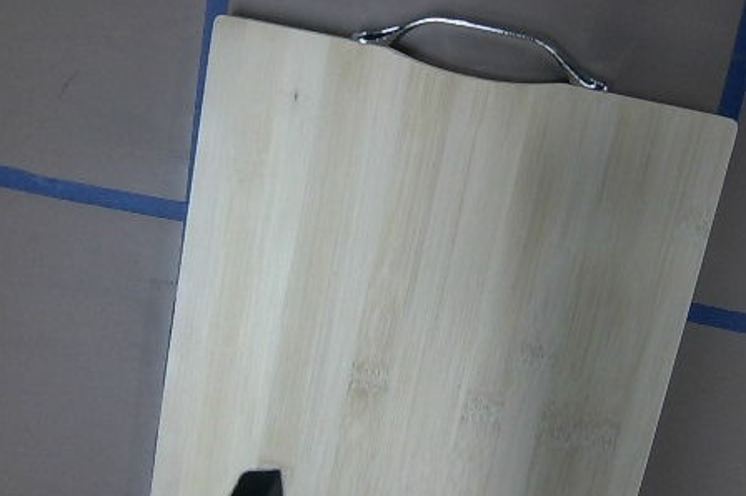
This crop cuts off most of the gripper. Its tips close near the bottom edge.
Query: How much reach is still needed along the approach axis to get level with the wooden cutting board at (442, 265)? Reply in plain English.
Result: The approach-axis offset between the TCP and the wooden cutting board at (442, 265) is 20.6 centimeters.
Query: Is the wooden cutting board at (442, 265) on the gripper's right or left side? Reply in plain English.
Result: To reach the wooden cutting board at (442, 265), the hand has to go left.
